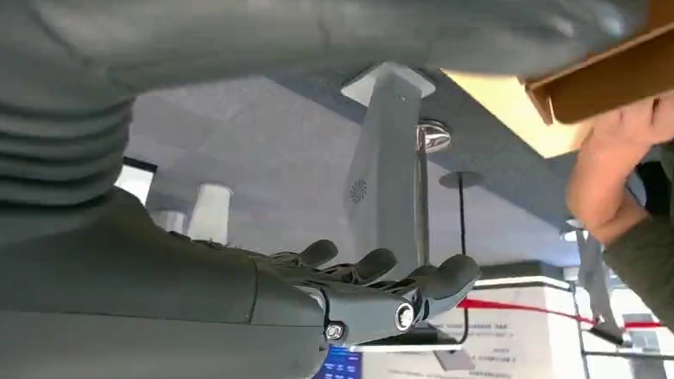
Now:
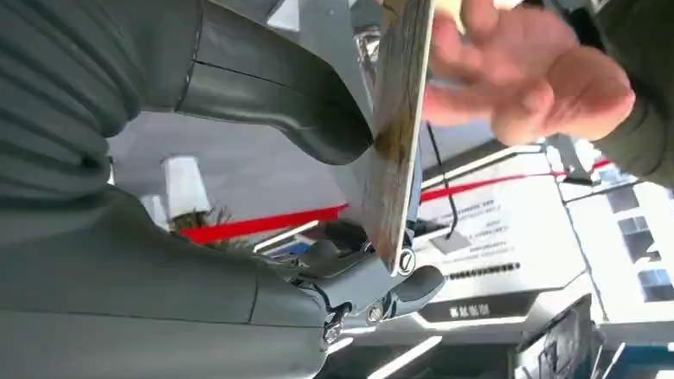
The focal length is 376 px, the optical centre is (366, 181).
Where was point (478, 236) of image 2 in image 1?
[482, 360]
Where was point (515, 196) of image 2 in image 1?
[531, 329]
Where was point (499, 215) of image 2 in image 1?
[510, 343]
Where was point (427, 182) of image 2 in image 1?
hidden
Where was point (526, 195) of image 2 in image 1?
[544, 331]
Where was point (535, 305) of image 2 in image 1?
out of view
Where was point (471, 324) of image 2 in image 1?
out of view
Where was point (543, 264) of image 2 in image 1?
out of view
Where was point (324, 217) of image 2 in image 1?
hidden
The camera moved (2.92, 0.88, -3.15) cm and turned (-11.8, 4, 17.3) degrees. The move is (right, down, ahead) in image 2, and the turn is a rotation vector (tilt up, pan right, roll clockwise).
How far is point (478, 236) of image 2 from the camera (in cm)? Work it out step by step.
In image 1: (482, 360)
Lens distortion: small
With the camera's turn undone = (482, 360) rotated by (11.8, -4, -17.3) degrees = (481, 236)
Shift in x = 481 - 478 = 3 px, too small to triangulate
Estimated depth ≈ 526.2 cm
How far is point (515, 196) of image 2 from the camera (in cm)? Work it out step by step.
In image 1: (531, 329)
Lens distortion: small
With the camera's turn undone = (531, 329) rotated by (11.8, -4, -17.3) degrees = (517, 196)
Shift in x = 517 - 515 = 2 px, too small to triangulate
Estimated depth ≈ 493.8 cm
